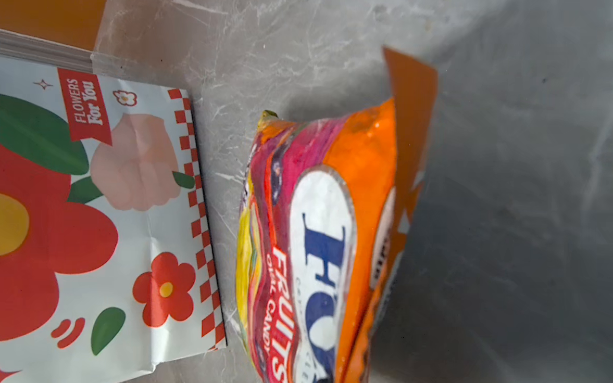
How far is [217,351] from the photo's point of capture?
0.930 ft

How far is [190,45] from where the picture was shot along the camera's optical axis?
33.4 centimetres

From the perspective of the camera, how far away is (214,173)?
289 mm

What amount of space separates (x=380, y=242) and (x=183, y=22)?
0.342 meters

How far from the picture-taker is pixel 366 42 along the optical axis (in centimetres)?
16.4

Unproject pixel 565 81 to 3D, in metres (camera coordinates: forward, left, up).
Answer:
(0.100, -0.078, 0.031)

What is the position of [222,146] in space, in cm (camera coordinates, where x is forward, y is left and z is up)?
(27.9, 6.4, 3.2)

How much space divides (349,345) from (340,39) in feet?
0.472

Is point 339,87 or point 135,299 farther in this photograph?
point 135,299

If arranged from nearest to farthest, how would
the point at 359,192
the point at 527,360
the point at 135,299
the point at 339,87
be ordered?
the point at 359,192, the point at 527,360, the point at 339,87, the point at 135,299

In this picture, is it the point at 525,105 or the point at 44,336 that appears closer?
the point at 525,105

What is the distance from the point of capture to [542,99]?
0.344 feet

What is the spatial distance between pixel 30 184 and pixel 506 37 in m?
0.241

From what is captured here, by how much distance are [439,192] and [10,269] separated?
0.702 feet

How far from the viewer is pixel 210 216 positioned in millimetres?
296

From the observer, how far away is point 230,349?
26.7cm

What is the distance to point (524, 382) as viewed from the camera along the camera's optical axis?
4.23 inches

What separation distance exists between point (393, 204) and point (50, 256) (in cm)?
20.4

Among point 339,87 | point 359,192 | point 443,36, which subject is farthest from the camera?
point 339,87

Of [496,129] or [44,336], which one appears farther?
[44,336]

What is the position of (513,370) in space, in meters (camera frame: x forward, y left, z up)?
(0.110, -0.069, -0.056)

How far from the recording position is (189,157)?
0.280 metres

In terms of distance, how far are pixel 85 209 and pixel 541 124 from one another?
0.235 m
